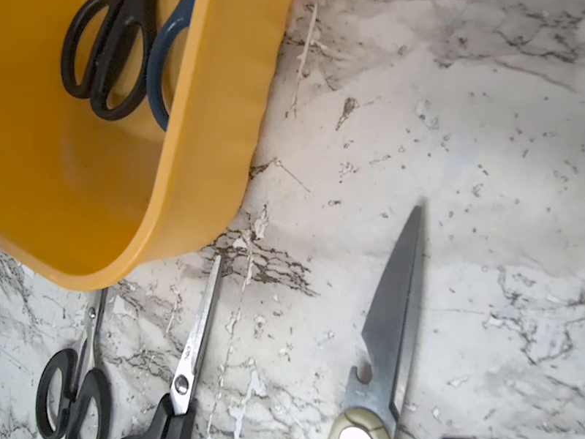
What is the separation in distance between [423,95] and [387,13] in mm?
35

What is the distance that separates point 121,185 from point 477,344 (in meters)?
0.184

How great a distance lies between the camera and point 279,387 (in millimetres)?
220

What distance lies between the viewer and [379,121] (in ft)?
0.639

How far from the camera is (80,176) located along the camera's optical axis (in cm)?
26.4

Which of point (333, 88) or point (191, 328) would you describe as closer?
point (333, 88)

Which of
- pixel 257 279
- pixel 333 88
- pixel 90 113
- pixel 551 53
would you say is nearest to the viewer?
pixel 551 53

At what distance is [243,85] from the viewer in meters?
0.186

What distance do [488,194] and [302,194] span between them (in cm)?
7.6

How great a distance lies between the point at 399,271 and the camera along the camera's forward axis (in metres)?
0.188

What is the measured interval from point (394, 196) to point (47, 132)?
0.190 metres

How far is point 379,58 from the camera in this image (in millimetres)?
194

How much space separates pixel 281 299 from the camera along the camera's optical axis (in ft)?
0.721

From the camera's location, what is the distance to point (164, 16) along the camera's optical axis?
24.6cm

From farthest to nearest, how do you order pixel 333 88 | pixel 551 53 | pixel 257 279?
pixel 257 279
pixel 333 88
pixel 551 53

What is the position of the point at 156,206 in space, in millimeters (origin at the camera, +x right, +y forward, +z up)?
(-45, 162, 4)

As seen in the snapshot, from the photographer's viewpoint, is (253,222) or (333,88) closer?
(333,88)

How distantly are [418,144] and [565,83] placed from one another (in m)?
0.052

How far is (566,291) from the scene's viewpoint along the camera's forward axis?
0.535ft

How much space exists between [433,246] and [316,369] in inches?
2.76

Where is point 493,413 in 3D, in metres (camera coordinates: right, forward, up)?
(0.071, 0.175, -0.062)

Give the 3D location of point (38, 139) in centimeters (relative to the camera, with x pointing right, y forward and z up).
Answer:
(-13.4, 25.9, 4.0)

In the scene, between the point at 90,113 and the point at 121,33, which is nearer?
the point at 121,33
